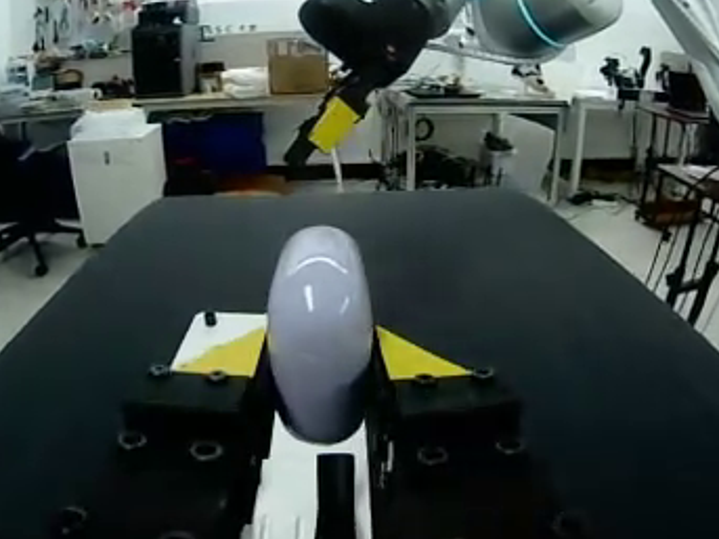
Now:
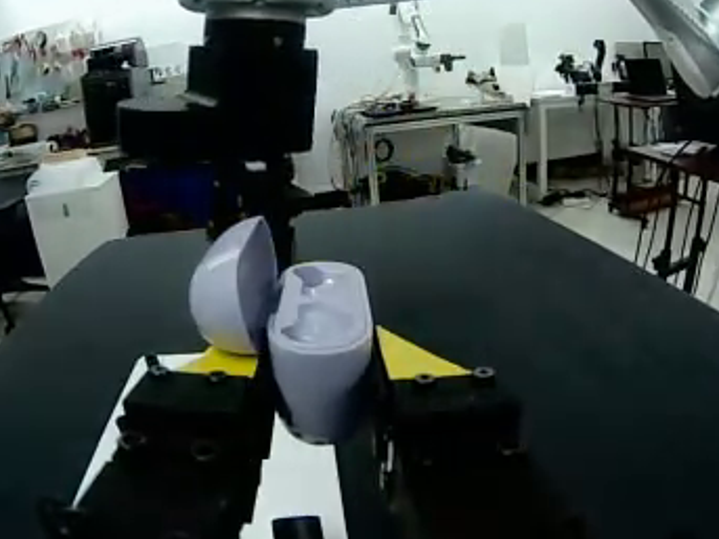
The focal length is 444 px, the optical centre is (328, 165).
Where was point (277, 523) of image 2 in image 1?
[321, 457]
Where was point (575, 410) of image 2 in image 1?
[564, 400]
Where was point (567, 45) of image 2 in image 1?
[614, 47]
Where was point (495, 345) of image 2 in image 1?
[506, 335]
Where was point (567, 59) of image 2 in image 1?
[612, 62]
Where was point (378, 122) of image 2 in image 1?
[421, 102]
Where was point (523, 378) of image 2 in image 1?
[525, 367]
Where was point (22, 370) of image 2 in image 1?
[82, 316]
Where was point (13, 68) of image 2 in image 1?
[63, 14]
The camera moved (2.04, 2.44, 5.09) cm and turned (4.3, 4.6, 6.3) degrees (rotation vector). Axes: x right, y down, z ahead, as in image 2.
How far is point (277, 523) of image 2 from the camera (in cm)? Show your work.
Match in image 1: (321, 457)
Lens distortion: too large to triangulate
Depth by eye: about 14.2 cm
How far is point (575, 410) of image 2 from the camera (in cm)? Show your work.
Match in image 1: (564, 400)
Lens distortion: too large to triangulate
Depth by eye: about 22.9 cm
